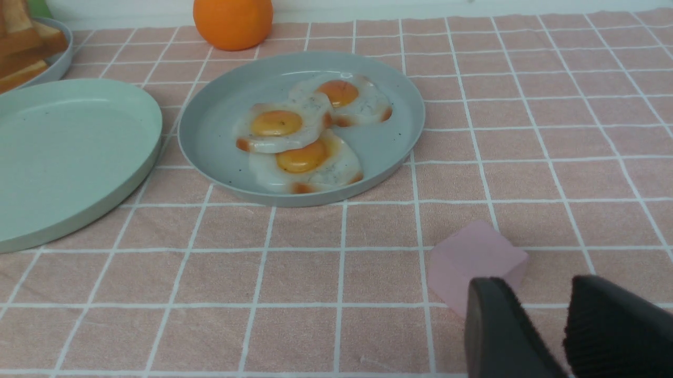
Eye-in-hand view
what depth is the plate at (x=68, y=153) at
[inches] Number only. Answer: 14.6
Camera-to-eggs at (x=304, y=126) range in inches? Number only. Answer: 13.8
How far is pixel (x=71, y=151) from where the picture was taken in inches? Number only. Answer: 14.6
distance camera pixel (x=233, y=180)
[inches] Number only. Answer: 13.2
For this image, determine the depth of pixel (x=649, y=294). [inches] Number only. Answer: 10.2
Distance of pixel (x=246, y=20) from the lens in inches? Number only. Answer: 17.8
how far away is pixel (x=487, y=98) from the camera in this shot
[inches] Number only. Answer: 15.7
